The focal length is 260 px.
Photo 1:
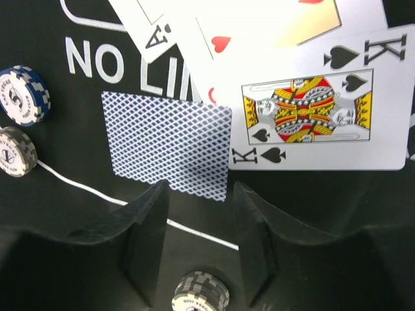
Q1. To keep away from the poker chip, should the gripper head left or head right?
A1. right

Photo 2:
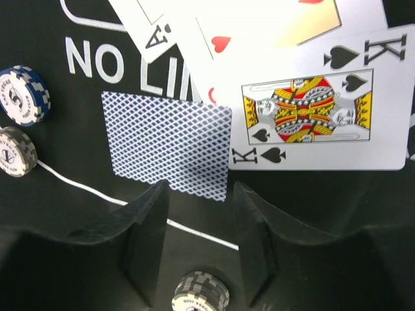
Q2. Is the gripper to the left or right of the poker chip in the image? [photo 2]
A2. right

